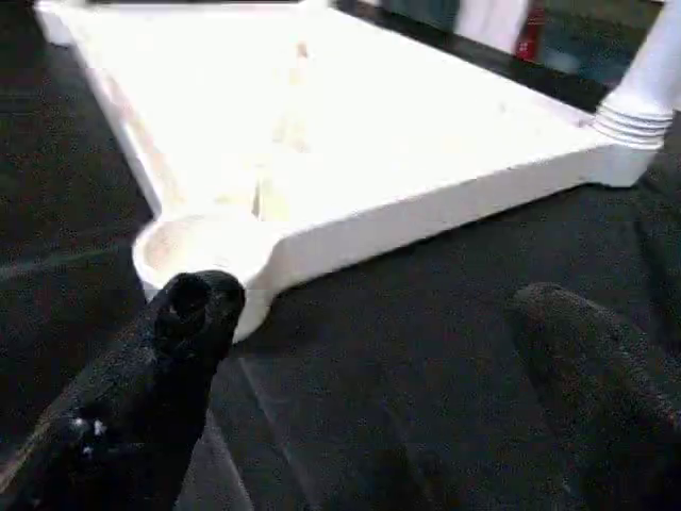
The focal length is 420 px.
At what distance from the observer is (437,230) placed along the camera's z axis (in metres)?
0.263

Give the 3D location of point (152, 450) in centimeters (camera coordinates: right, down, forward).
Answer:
(-2.9, 2.9, 6.5)

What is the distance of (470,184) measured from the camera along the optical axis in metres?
0.256

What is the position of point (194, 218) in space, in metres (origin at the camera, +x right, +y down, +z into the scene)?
(-0.067, -0.020, 0.192)

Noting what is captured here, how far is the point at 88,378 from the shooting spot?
2.46 inches

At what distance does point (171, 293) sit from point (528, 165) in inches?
10.53

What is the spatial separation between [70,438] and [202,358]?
0.025 meters

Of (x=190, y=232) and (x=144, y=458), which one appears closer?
(x=144, y=458)

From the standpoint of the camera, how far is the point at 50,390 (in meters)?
0.166

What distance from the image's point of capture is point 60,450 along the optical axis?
5.2 cm

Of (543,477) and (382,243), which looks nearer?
(543,477)

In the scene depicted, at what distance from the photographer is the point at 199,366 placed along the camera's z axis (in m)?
0.075

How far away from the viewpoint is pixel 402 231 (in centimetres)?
24.4

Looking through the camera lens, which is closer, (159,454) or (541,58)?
(159,454)

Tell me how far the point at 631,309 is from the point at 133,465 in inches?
9.86

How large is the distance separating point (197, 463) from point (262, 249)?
0.289 feet

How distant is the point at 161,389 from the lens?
0.215 feet
